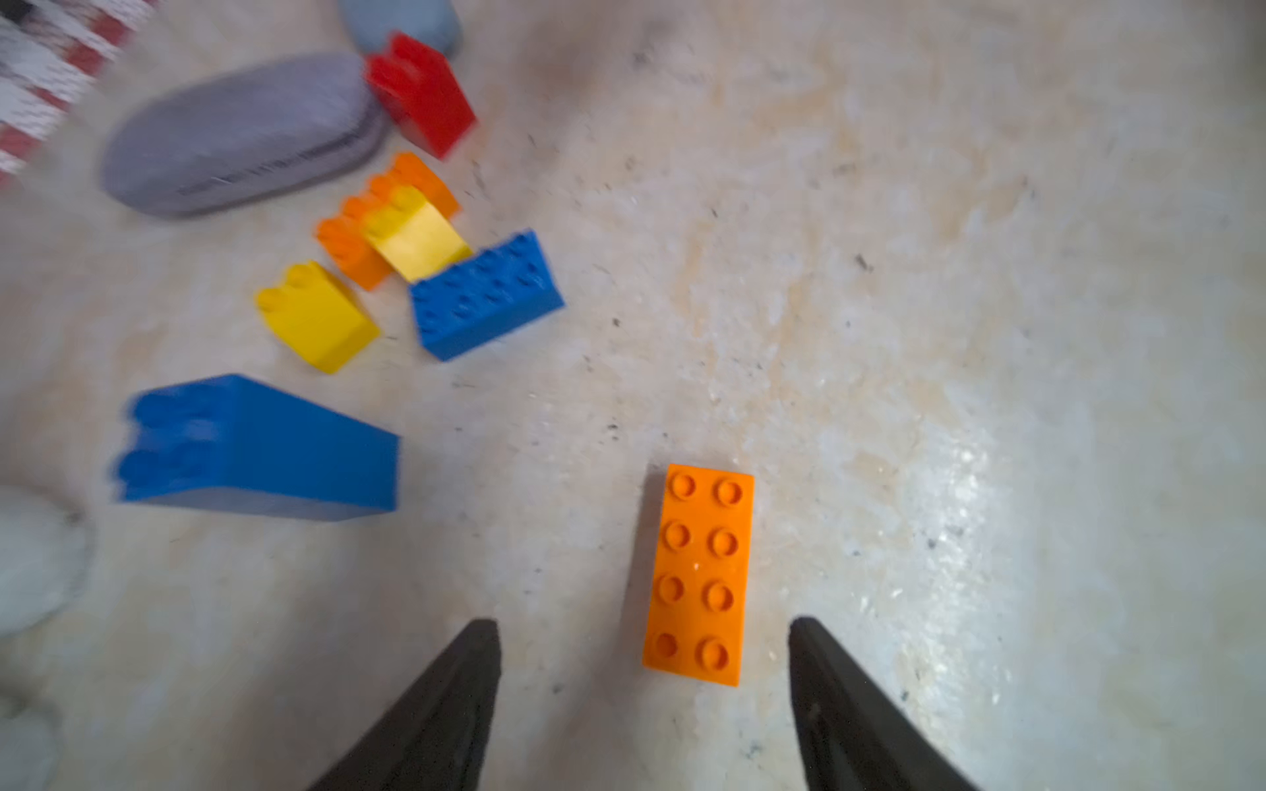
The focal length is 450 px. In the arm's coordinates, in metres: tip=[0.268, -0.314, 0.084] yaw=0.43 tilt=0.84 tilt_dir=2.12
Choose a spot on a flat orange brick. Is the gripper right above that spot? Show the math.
Flat orange brick: at (699, 575)
Going straight down, the gripper lands at: (663, 616)
Offset right in the picture ≈ 0.012 m
Offset up in the picture ≈ 0.011 m
Picture right, in the arm's axes = (cos(yaw), sin(yaw)) = (cos(0.43), sin(0.43)) = (0.909, 0.417)
Picture up, in the arm's axes = (-sin(yaw), cos(yaw)) = (-0.417, 0.909)
Move = offset right · picture right + offset up · picture up = 0.012 · (0.909, 0.417) + 0.011 · (-0.417, 0.909) = (0.006, 0.015) m
New position = tip + move = (0.268, -0.314) + (0.006, 0.015) = (0.274, -0.299) m
Length of the move = √(0.006² + 0.015²) = 0.016 m
Lined up (within 0.02 m)? 0.016 < 0.02, so yes
